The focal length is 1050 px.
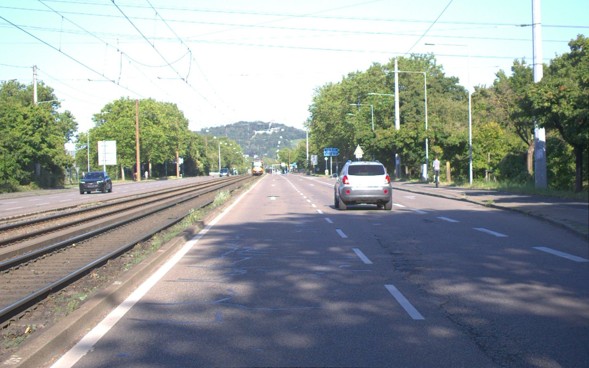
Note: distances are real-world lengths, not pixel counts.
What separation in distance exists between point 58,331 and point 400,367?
11.3 feet

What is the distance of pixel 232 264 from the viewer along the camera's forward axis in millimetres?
16912

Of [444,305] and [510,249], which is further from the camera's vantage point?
[510,249]

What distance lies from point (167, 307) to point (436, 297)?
10.6 ft

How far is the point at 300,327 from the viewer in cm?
1038

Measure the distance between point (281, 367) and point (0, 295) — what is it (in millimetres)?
7131

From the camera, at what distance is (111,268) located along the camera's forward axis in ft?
56.3

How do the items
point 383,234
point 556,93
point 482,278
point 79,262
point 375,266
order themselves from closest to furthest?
point 482,278, point 375,266, point 79,262, point 383,234, point 556,93

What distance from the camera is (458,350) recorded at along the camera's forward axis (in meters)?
9.00

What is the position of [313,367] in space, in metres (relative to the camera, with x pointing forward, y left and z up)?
(8.25, -0.16, -1.46)

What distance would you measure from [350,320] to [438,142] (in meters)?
63.0

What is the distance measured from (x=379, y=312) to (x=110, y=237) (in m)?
15.4

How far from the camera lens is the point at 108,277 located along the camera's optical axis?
15559 mm

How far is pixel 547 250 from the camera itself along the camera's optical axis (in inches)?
745

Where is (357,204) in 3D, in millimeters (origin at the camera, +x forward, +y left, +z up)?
(35558, -2193, -803)

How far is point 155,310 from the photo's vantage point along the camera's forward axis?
11.4 m

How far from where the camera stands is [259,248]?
65.1ft

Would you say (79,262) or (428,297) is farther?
(79,262)

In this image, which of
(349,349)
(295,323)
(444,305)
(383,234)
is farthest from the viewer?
(383,234)

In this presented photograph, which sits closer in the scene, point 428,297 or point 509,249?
point 428,297

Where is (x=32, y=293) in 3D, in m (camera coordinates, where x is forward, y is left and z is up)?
(14.29, 3.54, -1.54)

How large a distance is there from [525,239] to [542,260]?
488 cm

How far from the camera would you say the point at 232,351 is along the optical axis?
894 cm
